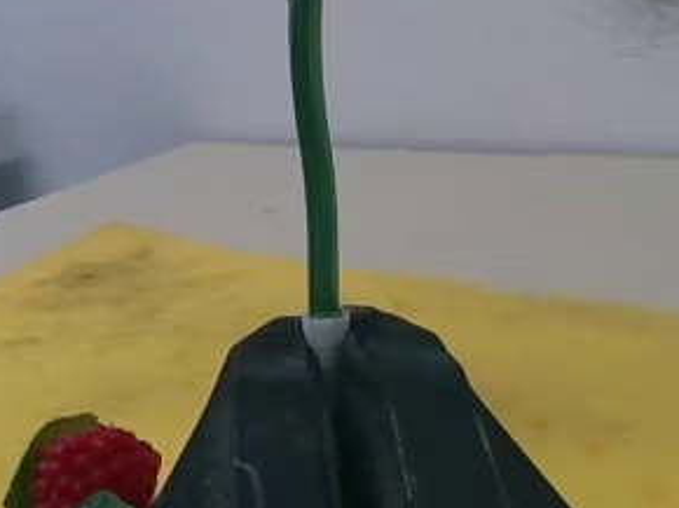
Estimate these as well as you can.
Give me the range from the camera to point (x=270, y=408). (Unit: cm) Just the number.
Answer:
7.4
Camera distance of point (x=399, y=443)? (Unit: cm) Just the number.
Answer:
7.1
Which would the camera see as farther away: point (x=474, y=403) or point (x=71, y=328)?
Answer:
point (x=71, y=328)
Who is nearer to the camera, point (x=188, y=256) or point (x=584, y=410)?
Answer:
point (x=584, y=410)
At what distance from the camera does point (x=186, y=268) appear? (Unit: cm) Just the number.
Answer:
50.5
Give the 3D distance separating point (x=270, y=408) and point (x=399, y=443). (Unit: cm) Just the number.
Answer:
1.1
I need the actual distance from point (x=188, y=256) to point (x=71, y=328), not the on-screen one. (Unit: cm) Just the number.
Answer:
9.9
